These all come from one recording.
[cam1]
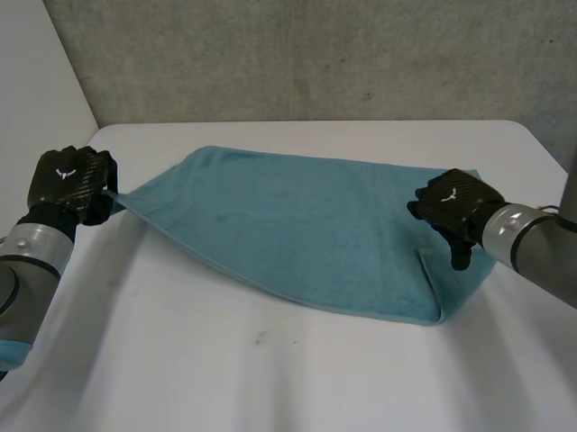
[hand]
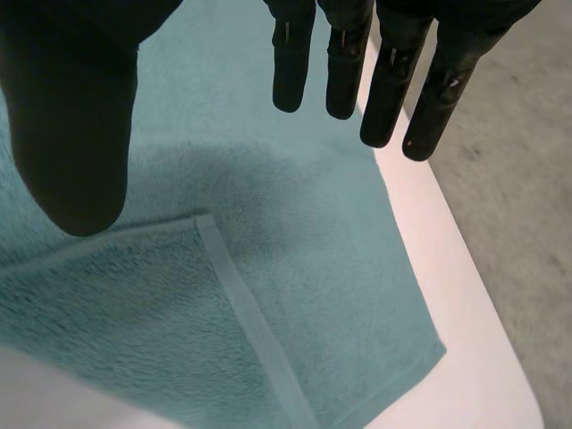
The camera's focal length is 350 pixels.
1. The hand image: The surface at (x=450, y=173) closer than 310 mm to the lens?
No
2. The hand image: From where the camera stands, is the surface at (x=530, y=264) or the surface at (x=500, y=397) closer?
The surface at (x=500, y=397)
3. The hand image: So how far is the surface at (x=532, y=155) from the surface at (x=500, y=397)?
350 mm
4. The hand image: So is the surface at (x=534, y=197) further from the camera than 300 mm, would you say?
Yes
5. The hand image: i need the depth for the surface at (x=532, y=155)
531 mm
